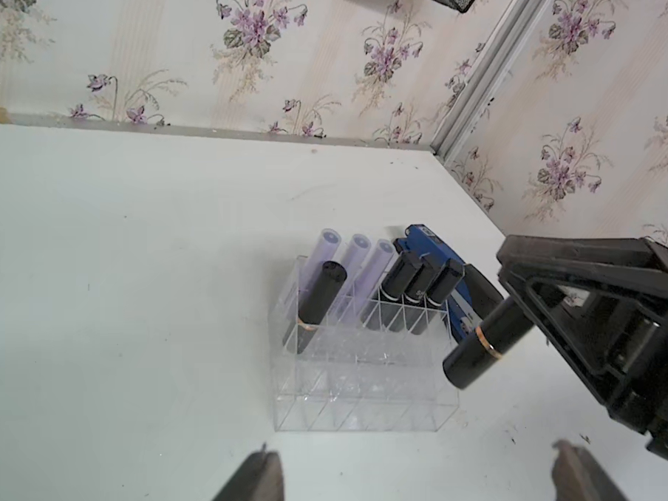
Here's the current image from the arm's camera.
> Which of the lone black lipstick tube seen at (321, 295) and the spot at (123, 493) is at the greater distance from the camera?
The lone black lipstick tube seen at (321, 295).
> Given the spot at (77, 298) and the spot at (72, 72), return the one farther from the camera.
The spot at (72, 72).
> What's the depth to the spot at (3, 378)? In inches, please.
13.6 inches.
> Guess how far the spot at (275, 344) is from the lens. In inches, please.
17.2 inches.
